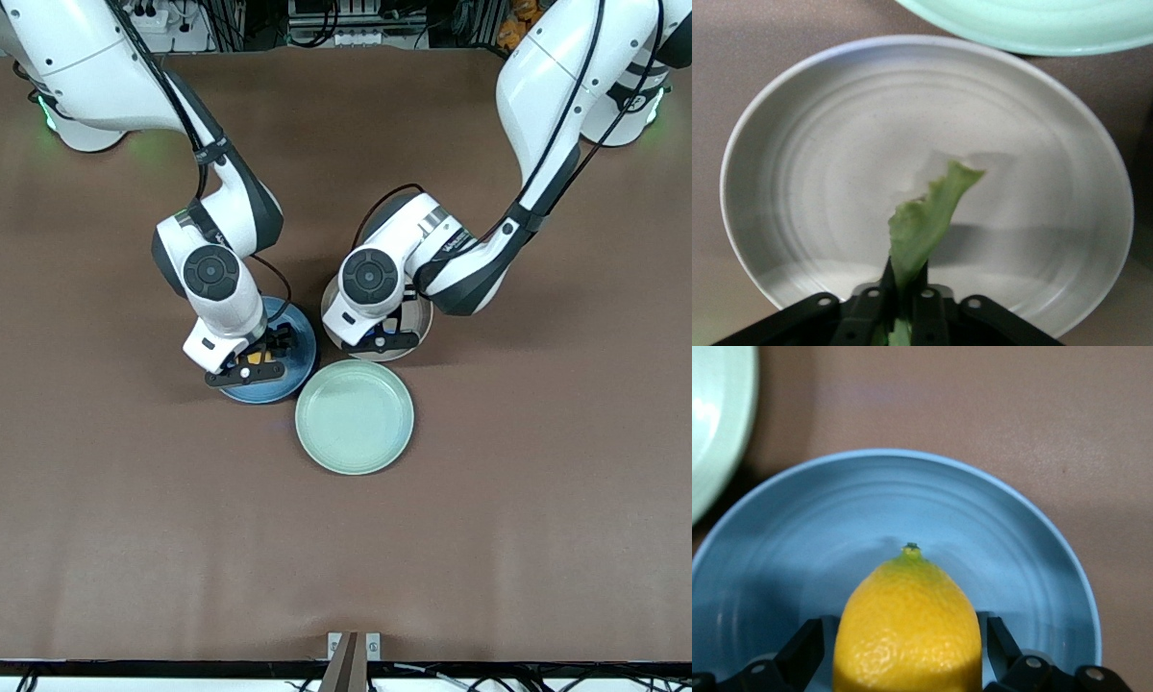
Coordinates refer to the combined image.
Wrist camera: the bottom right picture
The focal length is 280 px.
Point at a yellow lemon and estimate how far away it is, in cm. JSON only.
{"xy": [909, 628], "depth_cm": 9.6}
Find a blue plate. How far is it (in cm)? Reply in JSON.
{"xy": [994, 520], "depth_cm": 12.9}
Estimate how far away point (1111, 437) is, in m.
0.140
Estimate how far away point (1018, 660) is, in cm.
10.6
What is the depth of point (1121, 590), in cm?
15.2
